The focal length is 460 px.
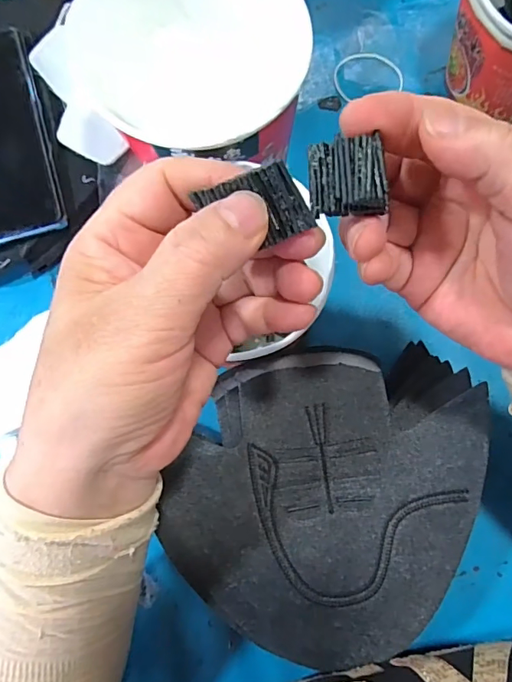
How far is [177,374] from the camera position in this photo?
0.159 metres

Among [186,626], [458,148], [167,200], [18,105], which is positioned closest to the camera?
[458,148]

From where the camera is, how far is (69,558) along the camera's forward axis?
0.598 feet

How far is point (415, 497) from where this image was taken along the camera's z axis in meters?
0.245

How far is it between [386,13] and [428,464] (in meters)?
0.370

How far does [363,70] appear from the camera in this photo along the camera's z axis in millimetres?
392

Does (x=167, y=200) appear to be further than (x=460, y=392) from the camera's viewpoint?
No

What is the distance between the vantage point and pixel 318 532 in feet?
0.814

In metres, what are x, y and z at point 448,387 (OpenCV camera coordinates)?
(0.114, 0.028, 0.261)

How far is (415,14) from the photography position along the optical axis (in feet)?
1.303

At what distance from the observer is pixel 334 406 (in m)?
0.265

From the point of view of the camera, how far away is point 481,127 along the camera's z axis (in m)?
0.151

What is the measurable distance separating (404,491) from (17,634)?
19.3cm

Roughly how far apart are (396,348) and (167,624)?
244mm

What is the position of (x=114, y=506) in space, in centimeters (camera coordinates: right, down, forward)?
(-5.4, 6.5, 18.2)

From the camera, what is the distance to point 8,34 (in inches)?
15.04

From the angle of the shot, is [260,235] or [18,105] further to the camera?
[18,105]

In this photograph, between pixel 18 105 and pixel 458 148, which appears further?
pixel 18 105

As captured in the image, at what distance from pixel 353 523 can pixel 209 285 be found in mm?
168

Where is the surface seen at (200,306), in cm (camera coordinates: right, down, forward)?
(-1.7, -1.0, 15.2)

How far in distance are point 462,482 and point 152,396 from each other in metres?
0.181

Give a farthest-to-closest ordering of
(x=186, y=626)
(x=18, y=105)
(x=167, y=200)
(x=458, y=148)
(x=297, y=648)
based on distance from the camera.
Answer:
(x=18, y=105)
(x=186, y=626)
(x=297, y=648)
(x=167, y=200)
(x=458, y=148)

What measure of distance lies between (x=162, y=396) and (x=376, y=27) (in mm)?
383
